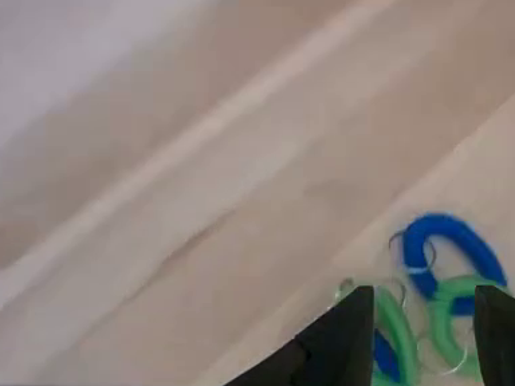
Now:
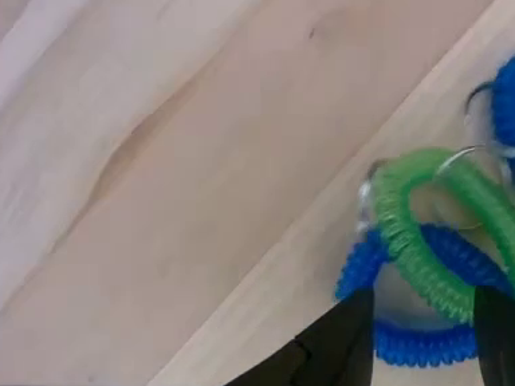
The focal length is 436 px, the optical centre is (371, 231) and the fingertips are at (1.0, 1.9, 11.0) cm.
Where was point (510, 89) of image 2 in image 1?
[413, 235]
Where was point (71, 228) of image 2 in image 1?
[138, 293]
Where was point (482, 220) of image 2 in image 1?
[389, 326]
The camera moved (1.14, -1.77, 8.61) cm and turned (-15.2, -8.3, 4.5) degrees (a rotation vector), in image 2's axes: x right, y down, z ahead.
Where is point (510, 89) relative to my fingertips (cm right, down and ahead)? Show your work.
Same point in image 1: (413, 235)
Lens distortion: small
Without the rotation = (413, 235) rotated by (15.2, 8.3, -4.5) degrees = (477, 109)
Parallax in x = 477 - 510 = -33 px
Pixels from centre = 477 - 371 = 106 px
Depth = (focal length · move right - pixels from centre · move ahead) / parallax = (436 · 1.14 - 106 · 8.61) / (-33) = (497.04 - 912.66) / (-33) = -415.62 / (-33) = 12.6 cm
Right of the camera = (x - centre x) · depth / focal length = (510 - 371) · 12.6 / 436 = 4.0 cm
Down from the camera = (y - centre y) · depth / focal length = (89 - 231) · 12.6 / 436 = -4.1 cm
From the fingertips = (right, down, depth) - fingertips = (4.0, -4.1, 12.6) - (1.0, 1.9, 11.0) = (3.0, -6.0, 1.6) cm
Would the fingertips close on that exact spot? no
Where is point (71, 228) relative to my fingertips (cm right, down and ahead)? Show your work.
Same point in image 1: (138, 293)
Lens distortion: small
Without the rotation = (138, 293) rotated by (15.2, 8.3, -4.5) degrees = (216, 191)
Parallax in x = 216 - 71 = 145 px
Pixels from centre = 216 - 371 = -155 px
Depth = (focal length · move right - pixels from centre · move ahead) / parallax = (436 · 1.14 - (-155) · 8.61) / 145 = (497.04 - (-1334.55)) / 145 = 1831.59 / 145 = 12.6 cm
Right of the camera = (x - centre x) · depth / focal length = (71 - 371) · 12.6 / 436 = -8.7 cm
Down from the camera = (y - centre y) · depth / focal length = (228 - 231) · 12.6 / 436 = -0.1 cm
From the fingertips = (right, down, depth) - fingertips = (-8.7, -0.1, 12.6) - (1.0, 1.9, 11.0) = (-9.7, -2.0, 1.6) cm
Would the fingertips close on that exact spot? no
